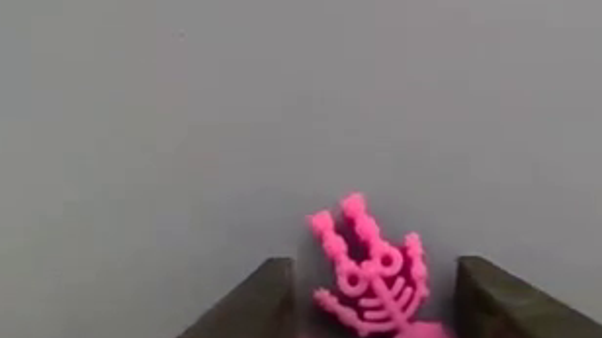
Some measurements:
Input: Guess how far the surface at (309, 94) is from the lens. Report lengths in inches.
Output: Maybe 4in.
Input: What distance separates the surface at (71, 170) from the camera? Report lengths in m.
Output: That's 0.11m.
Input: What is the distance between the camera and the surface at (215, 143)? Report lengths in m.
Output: Maybe 0.11m.
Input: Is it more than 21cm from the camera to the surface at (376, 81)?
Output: no
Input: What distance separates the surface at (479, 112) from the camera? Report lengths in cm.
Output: 11cm, roughly.
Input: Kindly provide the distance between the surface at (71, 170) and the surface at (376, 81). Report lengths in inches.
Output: Straight line: 2in.
